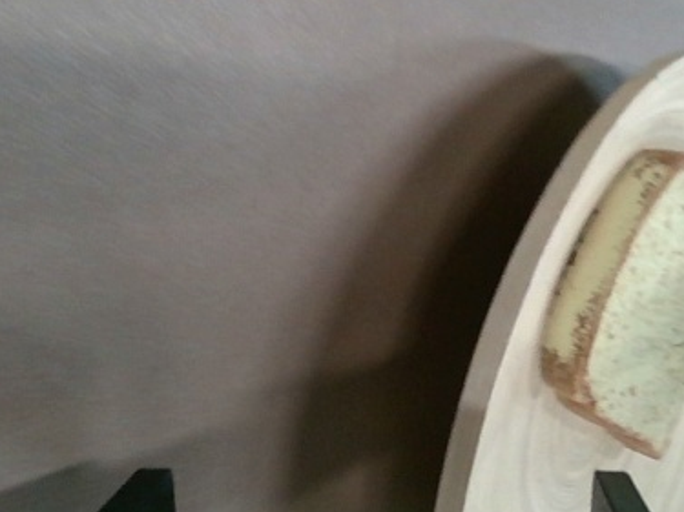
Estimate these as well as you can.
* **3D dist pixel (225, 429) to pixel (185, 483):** 15 millimetres
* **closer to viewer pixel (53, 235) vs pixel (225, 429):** pixel (53, 235)
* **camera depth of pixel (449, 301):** 227 millimetres
